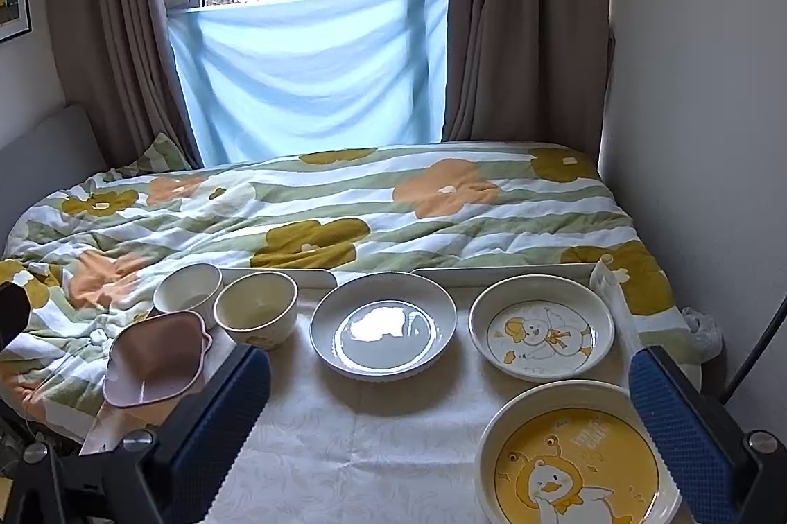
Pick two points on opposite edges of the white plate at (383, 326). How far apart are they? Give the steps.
Actual size ≈ 17.7 cm
Edges: (310, 326), (454, 326)
Apparent size = 454 − 310 = 144 px
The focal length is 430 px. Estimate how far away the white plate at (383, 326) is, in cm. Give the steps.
Distance from the camera = focal length × actual size / apparent size = 430 × 17.7 / 144 = 52.9 cm
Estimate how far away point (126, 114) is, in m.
1.349
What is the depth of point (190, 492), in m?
0.062
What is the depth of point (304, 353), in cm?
48.2
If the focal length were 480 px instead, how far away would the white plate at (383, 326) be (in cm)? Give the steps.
Distance from the camera = focal length × actual size / apparent size = 480 × 17.7 / 144 = 59.0 cm
